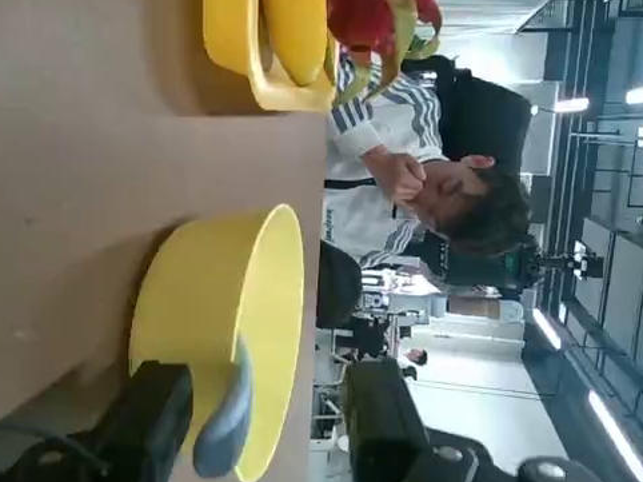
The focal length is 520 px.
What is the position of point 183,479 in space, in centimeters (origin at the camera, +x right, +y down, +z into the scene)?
(-7.0, 12.1, 26.4)

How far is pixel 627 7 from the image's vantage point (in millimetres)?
5682

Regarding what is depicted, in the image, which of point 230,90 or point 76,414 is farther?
point 230,90

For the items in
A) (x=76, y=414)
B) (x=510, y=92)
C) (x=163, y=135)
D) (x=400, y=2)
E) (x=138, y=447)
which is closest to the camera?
(x=138, y=447)

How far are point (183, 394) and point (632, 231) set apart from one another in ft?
21.943

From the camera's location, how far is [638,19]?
5.771 m

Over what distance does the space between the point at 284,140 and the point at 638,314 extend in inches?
242.47

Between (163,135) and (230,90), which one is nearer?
(163,135)

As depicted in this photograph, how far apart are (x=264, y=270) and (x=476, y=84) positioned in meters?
1.062

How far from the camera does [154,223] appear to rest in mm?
210

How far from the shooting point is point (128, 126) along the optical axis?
184 mm

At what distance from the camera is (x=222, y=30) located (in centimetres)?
22.7

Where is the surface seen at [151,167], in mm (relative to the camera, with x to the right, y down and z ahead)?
(-68, -29, 203)

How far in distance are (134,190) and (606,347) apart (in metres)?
6.596

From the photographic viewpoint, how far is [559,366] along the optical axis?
238.23 inches

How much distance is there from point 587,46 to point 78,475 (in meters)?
6.960

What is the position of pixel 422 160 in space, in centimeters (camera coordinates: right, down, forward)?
(20.1, -16.1, 103.6)

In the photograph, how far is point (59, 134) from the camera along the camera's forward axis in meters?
0.147

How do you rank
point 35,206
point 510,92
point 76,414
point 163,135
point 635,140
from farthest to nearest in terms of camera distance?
point 635,140
point 510,92
point 163,135
point 76,414
point 35,206

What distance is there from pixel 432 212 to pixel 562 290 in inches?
231.44

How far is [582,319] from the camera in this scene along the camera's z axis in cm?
611.8

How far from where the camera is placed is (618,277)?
5.872 meters
